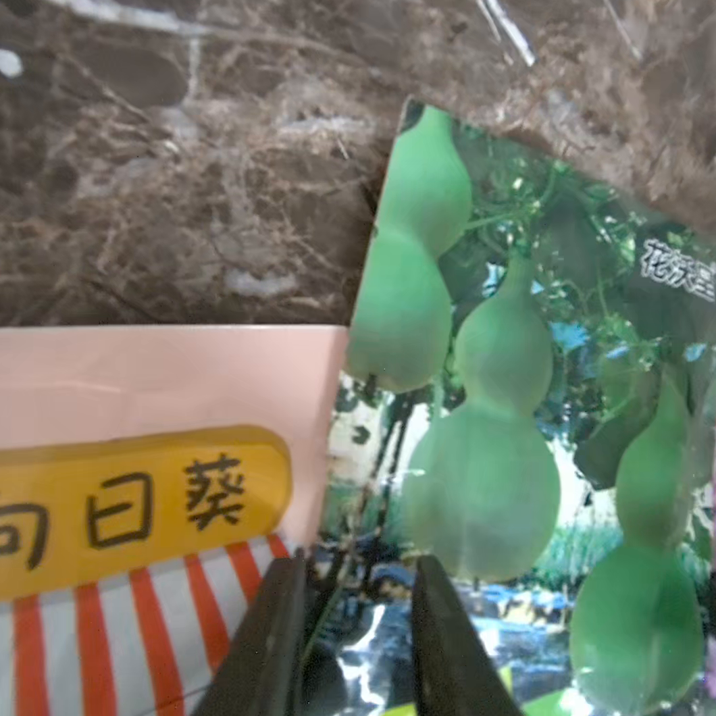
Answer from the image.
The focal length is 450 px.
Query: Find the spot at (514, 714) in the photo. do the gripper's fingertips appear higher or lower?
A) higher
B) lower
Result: A
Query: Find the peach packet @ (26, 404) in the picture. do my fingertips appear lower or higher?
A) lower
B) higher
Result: A
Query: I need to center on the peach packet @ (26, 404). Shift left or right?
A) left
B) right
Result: A
